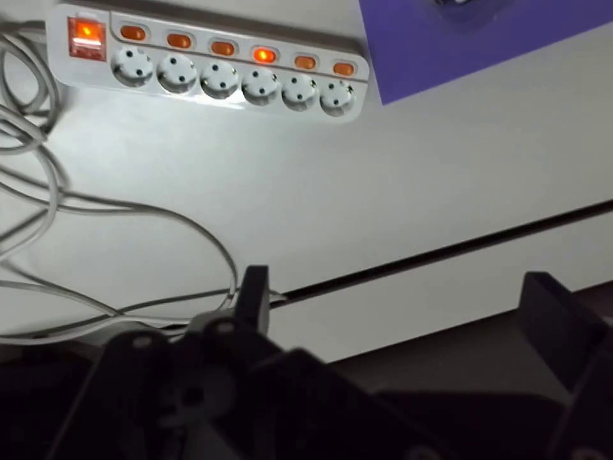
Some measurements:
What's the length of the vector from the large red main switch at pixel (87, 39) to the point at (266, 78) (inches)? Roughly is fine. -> 7 inches.
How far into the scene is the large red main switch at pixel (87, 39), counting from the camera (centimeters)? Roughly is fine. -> 44 centimeters.
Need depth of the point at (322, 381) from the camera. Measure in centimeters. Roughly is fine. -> 9 centimeters.
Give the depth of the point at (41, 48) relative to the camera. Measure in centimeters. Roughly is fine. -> 46 centimeters.
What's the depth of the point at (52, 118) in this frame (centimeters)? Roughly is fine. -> 48 centimeters.
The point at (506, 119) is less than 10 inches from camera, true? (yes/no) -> No.
